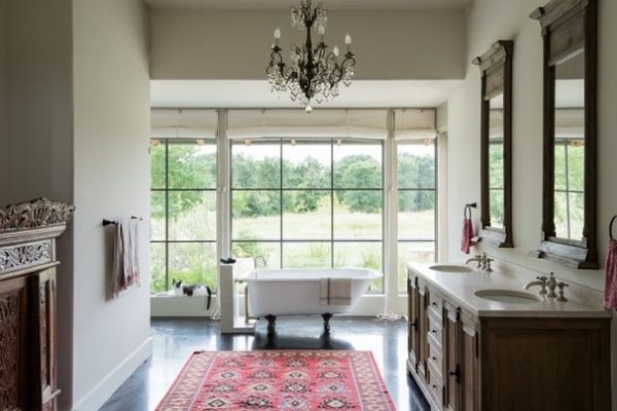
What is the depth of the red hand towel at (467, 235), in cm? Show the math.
Endpoints: (468, 218), (466, 254)
Actual span: about 32.6 cm
Apparent span = sqrt((468 - 466)^2 + (254 - 218)^2) = 36 px
Focal length: about 470 px
Depth = focal length * actual span / apparent span = 470 * 32.6 / 36 = 425.6 cm
